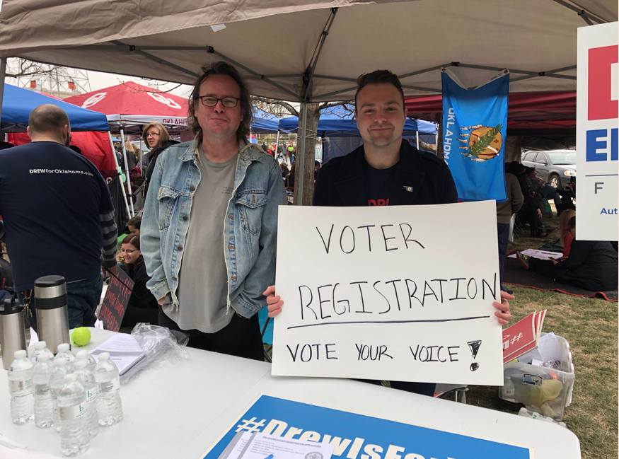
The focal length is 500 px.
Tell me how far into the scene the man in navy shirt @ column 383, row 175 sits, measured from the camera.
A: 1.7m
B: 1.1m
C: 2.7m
A
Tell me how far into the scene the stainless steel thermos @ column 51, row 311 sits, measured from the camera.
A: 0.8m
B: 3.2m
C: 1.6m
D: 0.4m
C
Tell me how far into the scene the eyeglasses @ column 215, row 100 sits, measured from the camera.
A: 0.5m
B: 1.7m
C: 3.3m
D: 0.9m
B
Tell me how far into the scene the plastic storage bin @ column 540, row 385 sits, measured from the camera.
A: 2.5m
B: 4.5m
A
